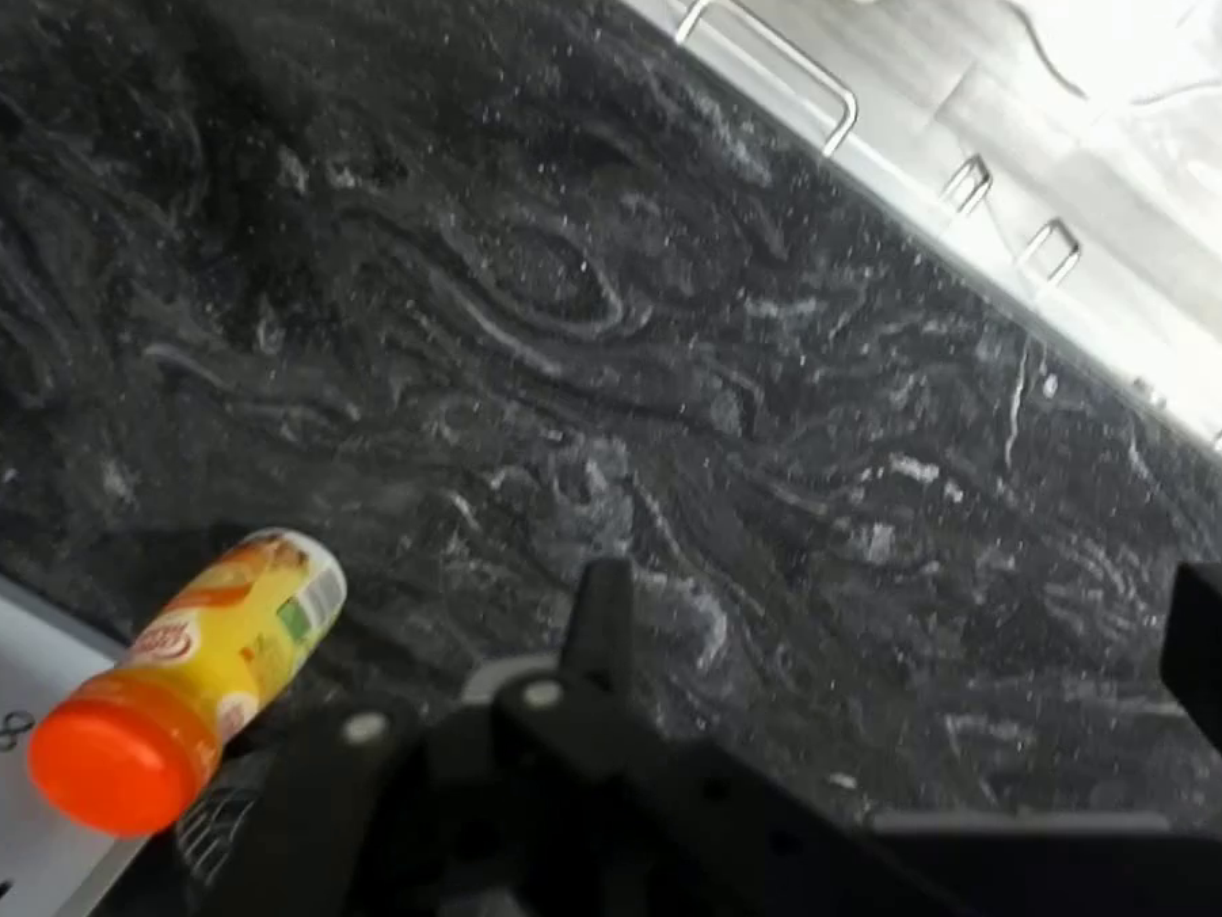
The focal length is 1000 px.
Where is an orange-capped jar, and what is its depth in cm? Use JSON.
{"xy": [198, 674], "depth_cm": 44.4}
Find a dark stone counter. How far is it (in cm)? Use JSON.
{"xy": [509, 335], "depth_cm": 47.0}
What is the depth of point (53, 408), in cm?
52.4
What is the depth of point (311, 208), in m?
0.46
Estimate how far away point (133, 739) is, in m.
0.41
